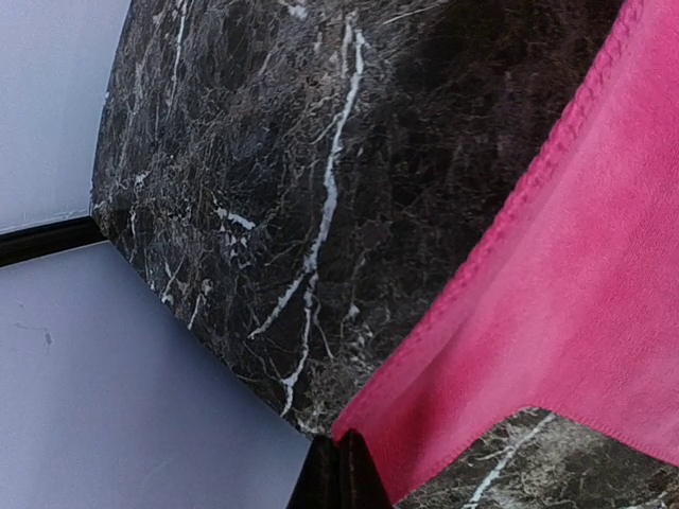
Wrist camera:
Distance of pixel 143,291 from the lens in centimeters? Number only.

39.7

Check whether pixel 558,459 lies at a greater depth than pixel 350,454. Reply YES or NO.

YES

Camera-wise, pixel 578,374 or pixel 512,415, which is closer?

pixel 578,374

Measure pixel 558,459 to pixel 143,291, straight line. (Unit: centimeters) Number only.

43.7

How far does the camera sit from pixel 380,353 in centimeters? Number only.

21.6

Report the point-to-point distance between pixel 512,415 and pixel 350,454. (Unit: centimeters) Number only.

14.3

